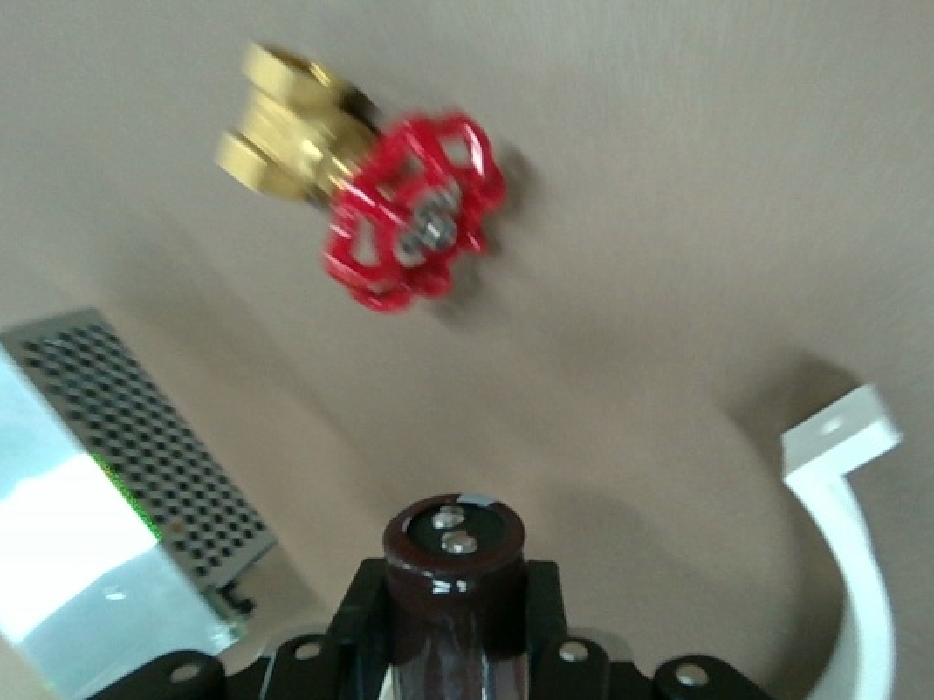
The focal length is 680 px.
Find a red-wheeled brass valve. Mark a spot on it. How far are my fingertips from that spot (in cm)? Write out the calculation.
Where the fingertips would meet: pixel (457, 622), depth ≈ 16.4 cm
Red-wheeled brass valve: pixel (411, 192), depth ≈ 14.8 cm
Forward = object depth - fingertip depth = 14.8 - 16.4 = -1.6 cm
Right of the fingertips ≈ -0.9 cm
Down from the fingertips ≈ -10.0 cm
Total distance = √(forward² + right² + down²) = √((-1.6)² + (-0.9)² + (-10.0)²) = 10.2 cm
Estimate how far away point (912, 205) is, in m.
0.155
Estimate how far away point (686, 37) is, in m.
0.159
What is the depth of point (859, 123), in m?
0.153
